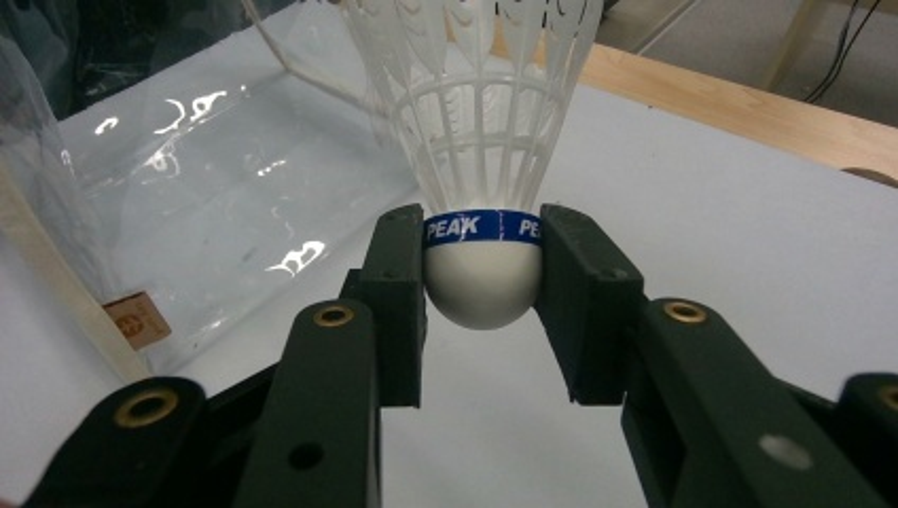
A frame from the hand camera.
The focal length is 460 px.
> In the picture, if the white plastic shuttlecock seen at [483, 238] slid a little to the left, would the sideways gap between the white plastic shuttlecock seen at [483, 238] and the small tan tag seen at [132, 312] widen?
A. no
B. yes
A.
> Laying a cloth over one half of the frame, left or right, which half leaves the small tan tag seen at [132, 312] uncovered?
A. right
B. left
A.
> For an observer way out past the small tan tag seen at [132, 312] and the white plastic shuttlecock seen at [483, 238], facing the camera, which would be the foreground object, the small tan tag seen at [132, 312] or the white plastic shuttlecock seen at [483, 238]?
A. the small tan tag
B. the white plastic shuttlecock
A.
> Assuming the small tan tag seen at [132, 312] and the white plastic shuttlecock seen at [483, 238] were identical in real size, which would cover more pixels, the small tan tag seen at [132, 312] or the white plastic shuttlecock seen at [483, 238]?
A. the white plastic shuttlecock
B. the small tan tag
A.
